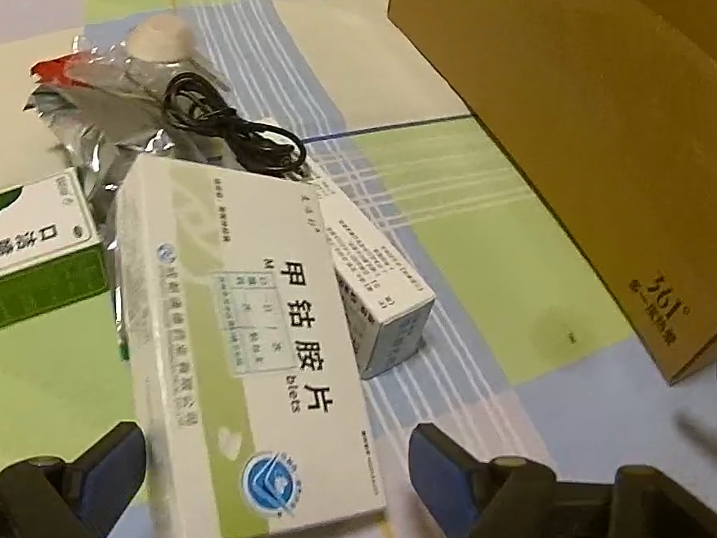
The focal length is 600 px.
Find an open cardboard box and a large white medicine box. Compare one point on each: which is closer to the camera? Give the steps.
Open cardboard box: pixel (632, 103), depth ≈ 22.1 cm
Large white medicine box: pixel (249, 341), depth ≈ 18.1 cm
Compare the depths: 18.1 < 22.1
Closer to the camera: large white medicine box
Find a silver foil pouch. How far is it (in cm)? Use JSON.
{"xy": [102, 130], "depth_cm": 23.7}
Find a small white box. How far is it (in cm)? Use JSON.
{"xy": [375, 280], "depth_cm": 21.9}
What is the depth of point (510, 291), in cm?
27.8
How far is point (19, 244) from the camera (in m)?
0.227
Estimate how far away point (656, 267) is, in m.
0.236
